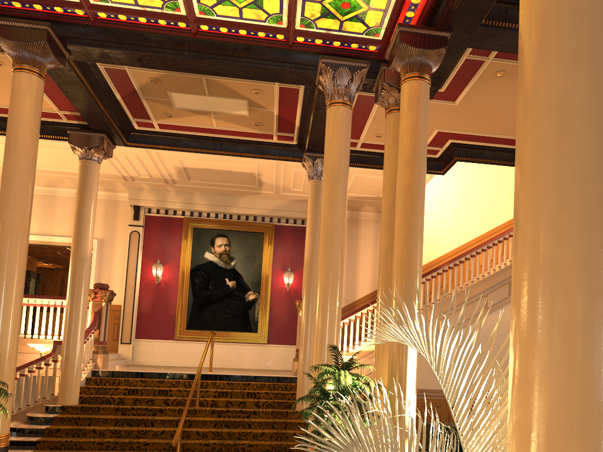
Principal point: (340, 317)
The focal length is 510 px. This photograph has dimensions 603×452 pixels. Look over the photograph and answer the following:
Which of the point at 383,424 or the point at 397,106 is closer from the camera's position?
the point at 383,424

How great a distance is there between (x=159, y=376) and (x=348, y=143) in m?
6.24

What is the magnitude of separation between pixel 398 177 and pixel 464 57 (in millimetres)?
2342

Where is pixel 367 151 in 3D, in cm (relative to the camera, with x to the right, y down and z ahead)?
(47, -338, 1045)

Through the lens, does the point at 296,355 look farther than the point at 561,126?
Yes

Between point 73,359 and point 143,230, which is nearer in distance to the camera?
point 73,359

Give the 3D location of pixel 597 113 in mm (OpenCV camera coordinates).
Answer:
(531, -427, 1073)

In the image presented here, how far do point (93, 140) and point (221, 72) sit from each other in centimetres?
355

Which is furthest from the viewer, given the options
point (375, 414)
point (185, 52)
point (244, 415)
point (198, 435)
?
point (244, 415)

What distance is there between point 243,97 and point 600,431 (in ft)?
28.5

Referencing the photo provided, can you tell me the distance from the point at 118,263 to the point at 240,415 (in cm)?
739

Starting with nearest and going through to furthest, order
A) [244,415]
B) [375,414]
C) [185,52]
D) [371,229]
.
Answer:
[375,414] → [185,52] → [244,415] → [371,229]

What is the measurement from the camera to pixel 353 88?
6.87 m

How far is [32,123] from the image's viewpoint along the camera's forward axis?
6.32 meters

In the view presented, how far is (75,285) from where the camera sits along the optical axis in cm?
921

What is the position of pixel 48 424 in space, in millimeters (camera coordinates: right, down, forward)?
(-4951, 1824, 8687)

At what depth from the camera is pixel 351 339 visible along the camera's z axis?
1121 cm

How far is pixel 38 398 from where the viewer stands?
9.15 meters

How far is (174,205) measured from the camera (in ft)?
46.0

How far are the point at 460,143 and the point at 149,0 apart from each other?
234 inches

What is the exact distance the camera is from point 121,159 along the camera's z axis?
11.8 meters

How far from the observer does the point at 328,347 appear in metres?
6.01

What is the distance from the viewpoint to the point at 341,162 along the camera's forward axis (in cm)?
677
